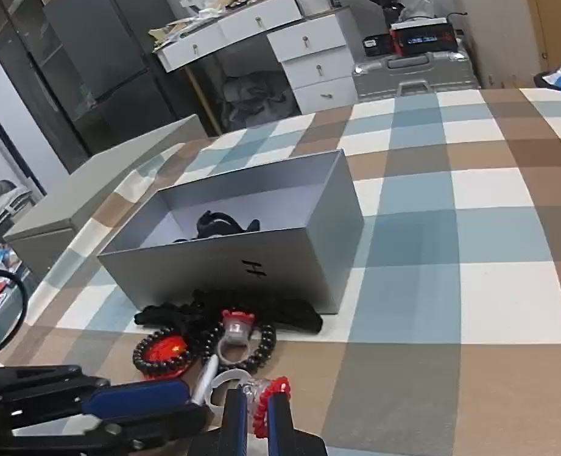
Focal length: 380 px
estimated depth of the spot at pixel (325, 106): 70.5 inches
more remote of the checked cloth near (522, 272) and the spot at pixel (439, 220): the spot at pixel (439, 220)
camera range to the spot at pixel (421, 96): 20.2 inches
